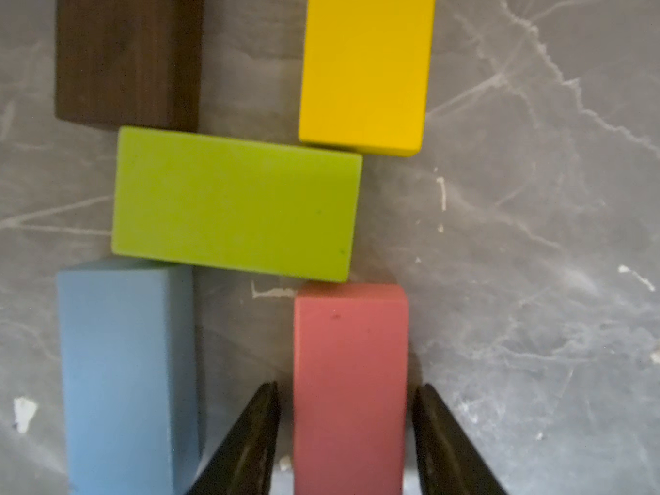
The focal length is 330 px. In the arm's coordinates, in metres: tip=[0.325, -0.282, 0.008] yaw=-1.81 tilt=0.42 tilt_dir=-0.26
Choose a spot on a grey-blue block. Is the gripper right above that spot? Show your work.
Grey-blue block: pixel (125, 299)
Spot straight below the gripper: (339, 401)
Error right in the image: about -0.054 m
Error up in the image: about 0.031 m
Image right, in the arm's axes = (cos(yaw), sin(yaw)) = (cos(-1.81), sin(-1.81)) = (-0.237, -0.972)
Image up, in the arm's axes = (-sin(yaw), cos(yaw)) = (0.972, -0.237)
Move = error right * image right + error up * image up = -0.054 * (-0.237, -0.972) + 0.031 * (0.972, -0.237) = (0.043, 0.045) m
Goal = tip + move = (0.325, -0.282) + (0.043, 0.045) = (0.368, -0.237) m
Distance to move = sqrt(0.043^2 + 0.045^2) = 0.062 m
Lined up (within 0.02 m)? 0.062 >= 0.02, so no
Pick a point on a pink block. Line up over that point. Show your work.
Pink block: pixel (351, 319)
Spot straight below the gripper: (339, 401)
Error right in the image: about 0.003 m
Error up in the image: about 0.027 m
Image right, in the arm's axes = (cos(yaw), sin(yaw)) = (cos(-1.81), sin(-1.81)) = (-0.237, -0.972)
Image up, in the arm's axes = (-sin(yaw), cos(yaw)) = (0.972, -0.237)
Move = error right * image right + error up * image up = 0.003 * (-0.237, -0.972) + 0.027 * (0.972, -0.237) = (0.026, -0.009) m
Goal = tip + move = (0.325, -0.282) + (0.026, -0.009) = (0.351, -0.291) m
Distance to move = sqrt(0.026^2 + (-0.009)^2) = 0.028 m
Already lined up (within 0.02 m)? 0.028 >= 0.02, so no
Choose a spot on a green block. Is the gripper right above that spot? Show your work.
Green block: pixel (222, 202)
Spot straight below the gripper: (339, 401)
Error right in the image: about -0.029 m
Error up in the image: about 0.054 m
Image right, in the arm's axes = (cos(yaw), sin(yaw)) = (cos(-1.81), sin(-1.81)) = (-0.237, -0.972)
Image up, in the arm's axes = (-sin(yaw), cos(yaw)) = (0.972, -0.237)
Move = error right * image right + error up * image up = -0.029 * (-0.237, -0.972) + 0.054 * (0.972, -0.237) = (0.059, 0.015) m
Goal = tip + move = (0.325, -0.282) + (0.059, 0.015) = (0.384, -0.267) m
Distance to move = sqrt(0.059^2 + 0.015^2) = 0.061 m
Lined up (within 0.02 m)? 0.061 >= 0.02, so no
